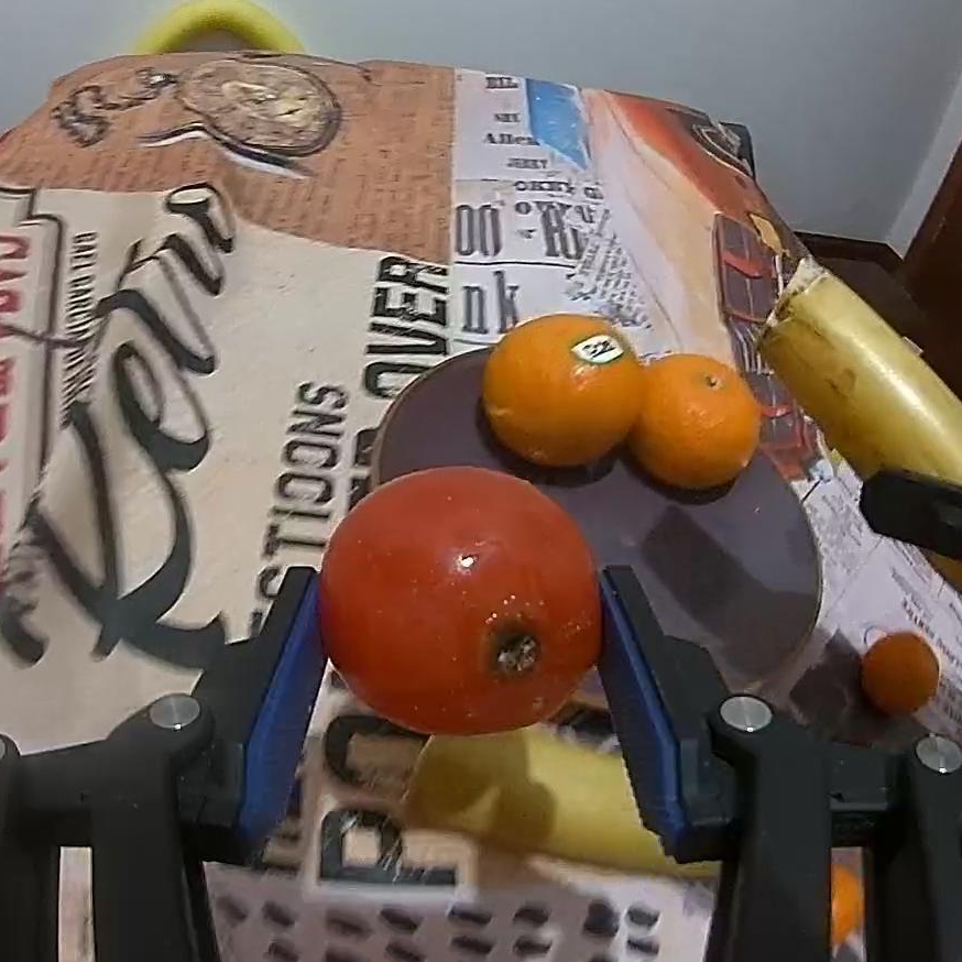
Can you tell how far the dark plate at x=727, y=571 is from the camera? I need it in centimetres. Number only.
26.5

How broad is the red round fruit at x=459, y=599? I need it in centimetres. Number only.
4.5

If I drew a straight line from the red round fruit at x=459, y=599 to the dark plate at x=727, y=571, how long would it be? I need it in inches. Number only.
8.2

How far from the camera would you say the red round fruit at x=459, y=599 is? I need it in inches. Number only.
3.8

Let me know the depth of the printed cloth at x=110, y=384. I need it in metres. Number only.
0.248

